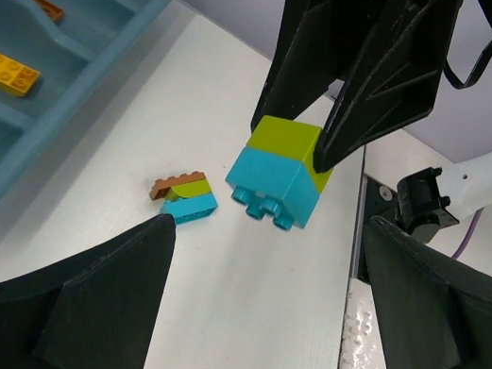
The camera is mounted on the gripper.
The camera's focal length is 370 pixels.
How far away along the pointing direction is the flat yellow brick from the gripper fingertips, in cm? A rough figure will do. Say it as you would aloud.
Twenty-six centimetres.
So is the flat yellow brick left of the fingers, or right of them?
Left.
